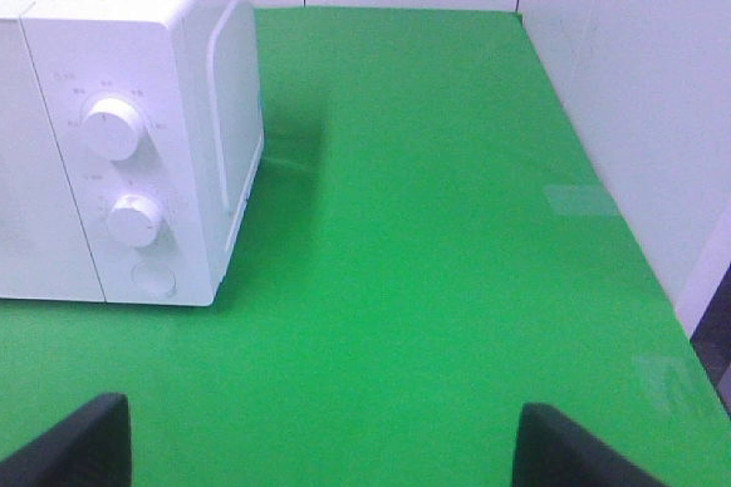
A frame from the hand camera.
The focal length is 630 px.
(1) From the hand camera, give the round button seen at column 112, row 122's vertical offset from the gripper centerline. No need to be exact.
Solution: 22 mm up.
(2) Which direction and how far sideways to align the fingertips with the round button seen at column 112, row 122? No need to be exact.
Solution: 132 mm left.
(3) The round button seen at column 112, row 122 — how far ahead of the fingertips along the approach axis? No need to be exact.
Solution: 315 mm.
